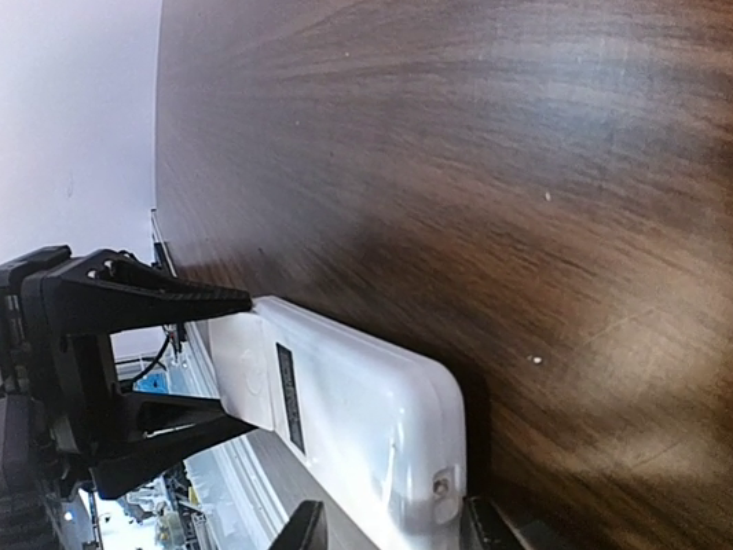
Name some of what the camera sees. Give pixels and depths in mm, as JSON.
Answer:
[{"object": "remote control", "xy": [352, 420], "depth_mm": 109}]

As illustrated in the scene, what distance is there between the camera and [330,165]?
0.15 meters

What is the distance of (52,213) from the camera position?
0.63m

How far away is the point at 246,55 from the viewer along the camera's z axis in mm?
211

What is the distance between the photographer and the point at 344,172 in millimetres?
139

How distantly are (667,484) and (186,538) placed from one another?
3588 millimetres

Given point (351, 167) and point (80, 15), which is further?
point (80, 15)

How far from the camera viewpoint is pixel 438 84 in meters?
0.10

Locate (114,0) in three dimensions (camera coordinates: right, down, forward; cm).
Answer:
(-37.1, -39.6, 53.0)

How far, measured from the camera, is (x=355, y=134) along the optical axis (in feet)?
0.43

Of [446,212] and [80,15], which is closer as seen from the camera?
[446,212]

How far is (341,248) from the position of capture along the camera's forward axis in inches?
5.75

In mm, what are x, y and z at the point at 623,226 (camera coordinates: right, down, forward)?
(40, -8, 65)

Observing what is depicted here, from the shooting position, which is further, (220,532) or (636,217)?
(220,532)

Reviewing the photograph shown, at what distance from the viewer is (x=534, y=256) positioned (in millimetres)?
82

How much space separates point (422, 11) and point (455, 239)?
0.06 m

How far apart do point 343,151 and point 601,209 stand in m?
0.09

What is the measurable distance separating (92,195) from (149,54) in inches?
9.40
